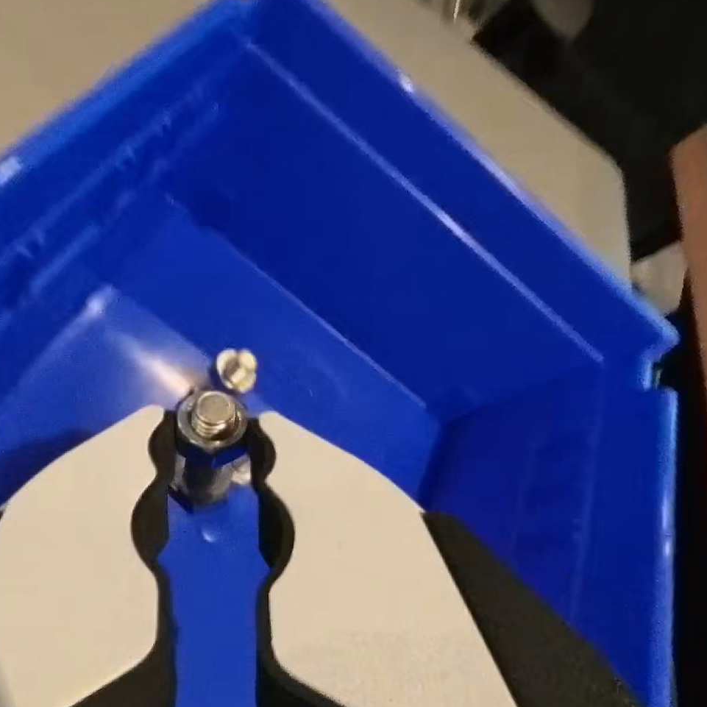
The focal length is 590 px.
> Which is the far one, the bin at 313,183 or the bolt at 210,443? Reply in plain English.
Looking at the bin at 313,183 and the bolt at 210,443, the one further back is the bin.
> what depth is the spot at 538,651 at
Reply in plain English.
The estimated depth of the spot at 538,651 from the camera is 73 mm.
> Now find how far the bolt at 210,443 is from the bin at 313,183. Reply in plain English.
A string stretched from the bin at 313,183 to the bolt at 210,443 would measure 170 mm.
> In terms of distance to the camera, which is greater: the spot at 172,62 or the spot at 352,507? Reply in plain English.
Of the two, the spot at 172,62 and the spot at 352,507, the farther is the spot at 172,62.
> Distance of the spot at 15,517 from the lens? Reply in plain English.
The camera sees the spot at 15,517 at a depth of 79 mm.
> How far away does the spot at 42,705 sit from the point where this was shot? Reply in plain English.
The camera is separated from the spot at 42,705 by 53 mm.
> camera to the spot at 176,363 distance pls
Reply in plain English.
The spot at 176,363 appears at a camera distance of 242 mm.
